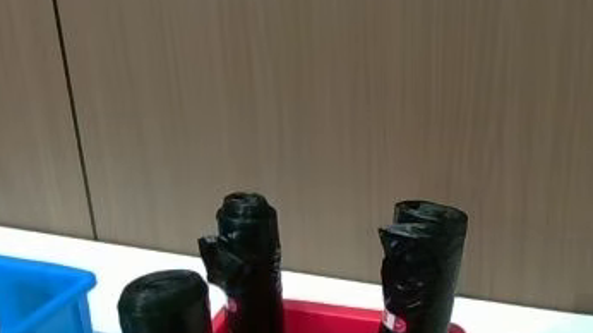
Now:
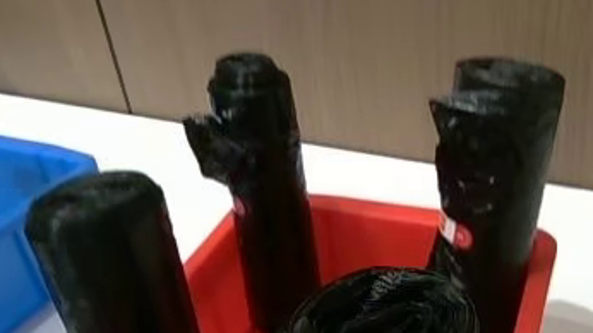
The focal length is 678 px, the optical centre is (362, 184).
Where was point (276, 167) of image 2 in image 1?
[262, 276]
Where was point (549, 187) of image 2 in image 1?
[457, 298]
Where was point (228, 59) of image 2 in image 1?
[232, 196]
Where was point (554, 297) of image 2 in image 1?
out of view
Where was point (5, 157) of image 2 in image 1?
[9, 274]
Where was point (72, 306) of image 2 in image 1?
out of view
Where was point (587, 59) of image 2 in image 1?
[480, 200]
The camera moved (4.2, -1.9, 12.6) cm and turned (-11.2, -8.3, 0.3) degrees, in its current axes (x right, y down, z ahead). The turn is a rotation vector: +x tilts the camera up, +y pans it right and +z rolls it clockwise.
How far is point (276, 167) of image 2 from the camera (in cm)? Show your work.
Same point in image 1: (262, 276)
Lens distortion: small
Corrected for the turn = (262, 276) rotated by (11.2, 8.3, -0.3) degrees = (362, 143)
Disparity in x = 362 − 276 = 86 px
Pixels from centre = 362 − 362 = 0 px
Depth = (focal length × move right − pixels from centre × move ahead) ÷ disparity = (678 × 4.2 − 0 × 12.6) ÷ 86 = (2847.6 − 0) ÷ 86 = 2847.6 ÷ 86 = 33.1 cm
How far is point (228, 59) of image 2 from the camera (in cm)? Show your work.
Same point in image 1: (232, 196)
Lens distortion: small
Corrected for the turn = (232, 196) rotated by (11.2, 8.3, -0.3) degrees = (331, 63)
Disparity in x = 331 − 228 = 103 px
Pixels from centre = 331 − 362 = -31 px
Depth = (focal length × move right − pixels from centre × move ahead) ÷ disparity = (678 × 4.2 − (-31) × 12.6) ÷ 103 = (2847.6 − (-390.6)) ÷ 103 = 3238.2 ÷ 103 = 31.4 cm
